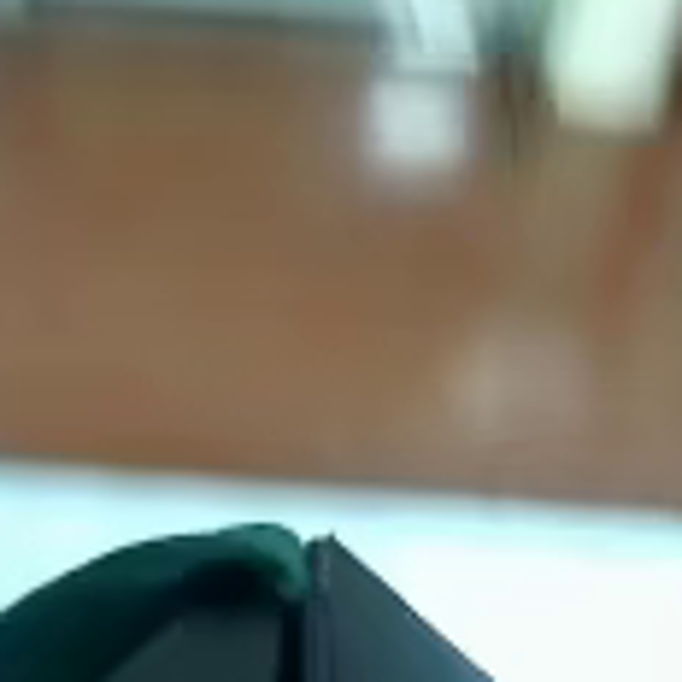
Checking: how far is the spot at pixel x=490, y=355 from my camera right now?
98.9 cm

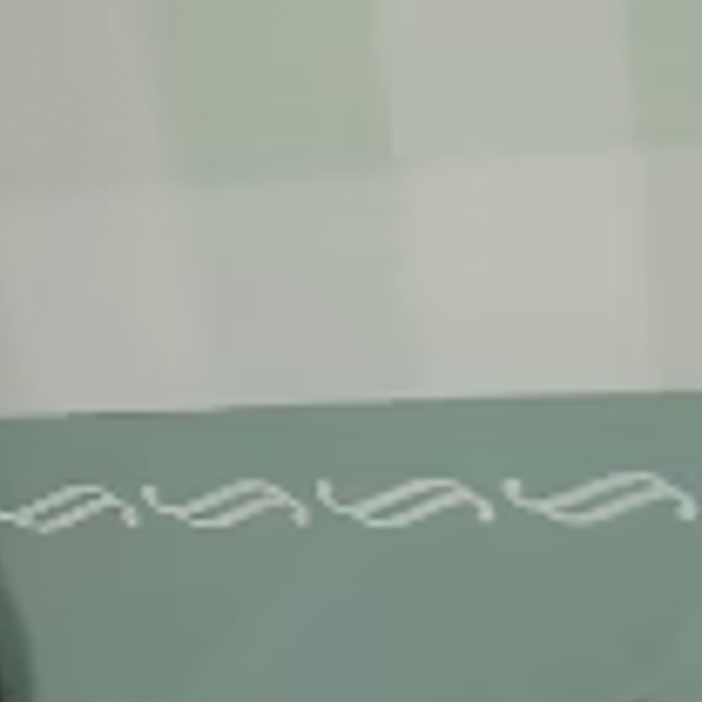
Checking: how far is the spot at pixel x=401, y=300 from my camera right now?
28.1 cm

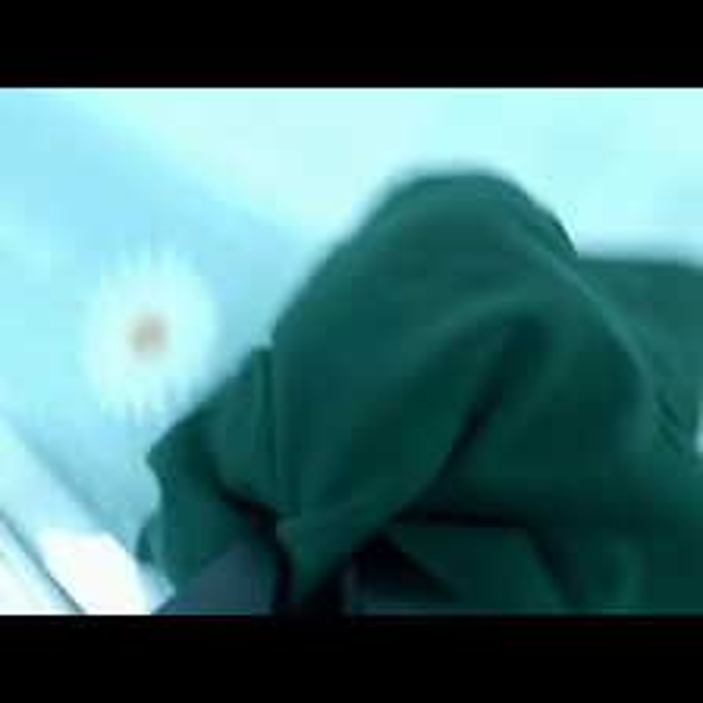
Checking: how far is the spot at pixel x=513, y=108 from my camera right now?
43.6 cm

